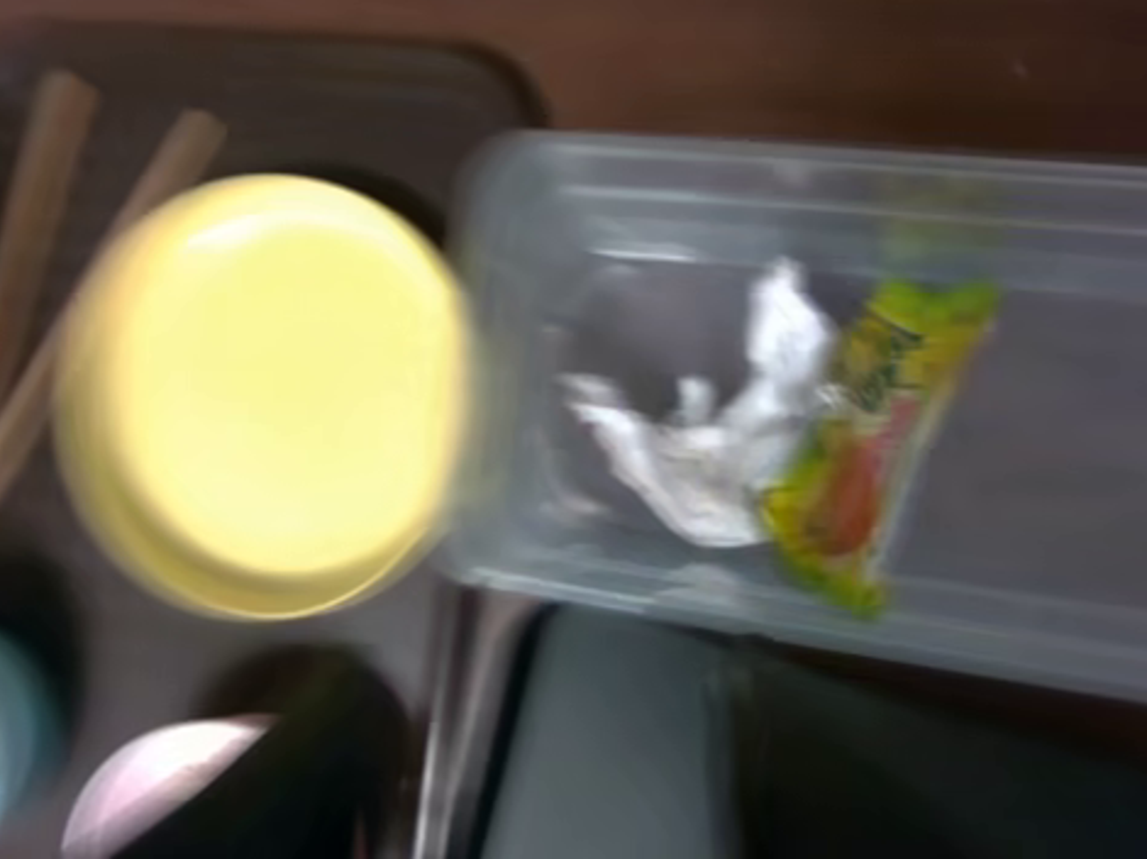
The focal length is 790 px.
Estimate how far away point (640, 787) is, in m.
0.316
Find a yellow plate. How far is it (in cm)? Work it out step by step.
Pixel: (259, 423)
Edges: (261, 176), (261, 616)
Apparent span = 616 − 176 = 440 px
Physical span ≈ 18.9 cm
Distance from the camera = focal length × physical span / apparent span = 790 × 18.9 / 440 = 33.9 cm
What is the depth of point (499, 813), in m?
0.326
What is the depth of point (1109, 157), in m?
0.298
